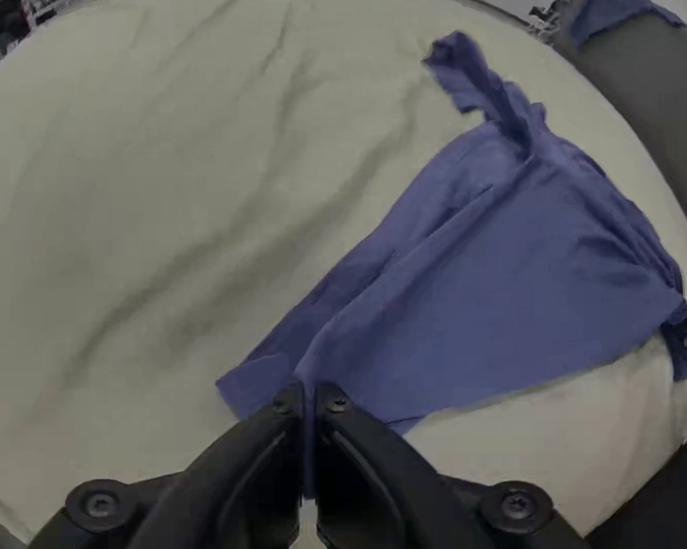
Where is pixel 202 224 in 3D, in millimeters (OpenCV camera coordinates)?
(-88, -31, 166)

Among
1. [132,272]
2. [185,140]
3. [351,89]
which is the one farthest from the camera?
[351,89]

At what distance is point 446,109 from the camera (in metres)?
0.280

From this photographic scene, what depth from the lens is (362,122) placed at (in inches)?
9.24

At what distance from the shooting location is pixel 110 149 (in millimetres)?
174

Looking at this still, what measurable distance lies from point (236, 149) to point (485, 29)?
86.4cm

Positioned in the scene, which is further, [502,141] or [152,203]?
[502,141]

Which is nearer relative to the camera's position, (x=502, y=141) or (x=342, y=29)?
(x=502, y=141)

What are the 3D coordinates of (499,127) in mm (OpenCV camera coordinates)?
(191, -169, 290)

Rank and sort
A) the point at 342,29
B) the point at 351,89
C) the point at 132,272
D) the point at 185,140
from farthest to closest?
the point at 342,29
the point at 351,89
the point at 185,140
the point at 132,272

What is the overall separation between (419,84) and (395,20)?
0.918 ft

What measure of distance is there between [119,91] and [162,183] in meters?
0.175

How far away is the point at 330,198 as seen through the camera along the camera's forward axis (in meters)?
0.198

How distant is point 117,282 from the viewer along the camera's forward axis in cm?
14.2

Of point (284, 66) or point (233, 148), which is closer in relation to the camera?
point (233, 148)

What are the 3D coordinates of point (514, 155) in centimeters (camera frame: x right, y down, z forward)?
(19.1, -12.5, 27.0)

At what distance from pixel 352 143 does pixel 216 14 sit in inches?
15.74

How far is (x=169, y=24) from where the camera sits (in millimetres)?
291

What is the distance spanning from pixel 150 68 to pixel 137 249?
10.03 inches

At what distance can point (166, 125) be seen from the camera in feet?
0.639

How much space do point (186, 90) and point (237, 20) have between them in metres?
0.229

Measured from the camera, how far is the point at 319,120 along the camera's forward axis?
8.89 inches

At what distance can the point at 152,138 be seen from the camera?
0.611 feet
